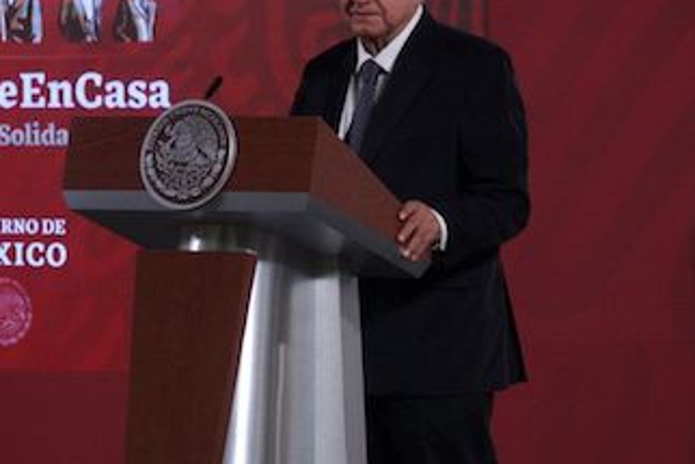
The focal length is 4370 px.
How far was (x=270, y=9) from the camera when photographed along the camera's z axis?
13191 mm

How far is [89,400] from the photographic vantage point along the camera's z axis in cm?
1353

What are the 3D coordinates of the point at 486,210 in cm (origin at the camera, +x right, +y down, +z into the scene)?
(23, -4, 719)

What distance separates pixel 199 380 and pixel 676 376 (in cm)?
644

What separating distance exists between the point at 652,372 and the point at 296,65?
1.52m

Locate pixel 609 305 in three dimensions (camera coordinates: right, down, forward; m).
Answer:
(0.75, 0.21, 12.52)

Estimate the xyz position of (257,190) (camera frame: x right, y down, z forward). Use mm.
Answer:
(-121, -55, 5893)

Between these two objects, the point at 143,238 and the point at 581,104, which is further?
the point at 581,104

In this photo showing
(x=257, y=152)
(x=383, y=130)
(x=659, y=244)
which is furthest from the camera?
(x=659, y=244)

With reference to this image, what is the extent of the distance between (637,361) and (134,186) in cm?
655

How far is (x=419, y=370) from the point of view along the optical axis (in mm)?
7294

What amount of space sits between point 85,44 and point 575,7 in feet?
5.67

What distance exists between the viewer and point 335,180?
5998mm

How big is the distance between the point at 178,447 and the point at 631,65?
654 cm

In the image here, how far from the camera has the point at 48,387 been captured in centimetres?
1360

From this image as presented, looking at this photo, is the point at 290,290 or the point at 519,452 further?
the point at 519,452

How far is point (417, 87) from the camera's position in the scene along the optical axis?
23.8 ft

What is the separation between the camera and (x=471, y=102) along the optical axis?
731 centimetres

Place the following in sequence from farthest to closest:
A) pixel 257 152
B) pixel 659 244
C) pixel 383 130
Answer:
pixel 659 244, pixel 383 130, pixel 257 152

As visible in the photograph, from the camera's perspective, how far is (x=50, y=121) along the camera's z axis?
13.6 metres

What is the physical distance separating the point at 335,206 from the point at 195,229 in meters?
0.28

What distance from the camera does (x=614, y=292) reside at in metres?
12.5

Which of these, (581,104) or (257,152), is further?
(581,104)
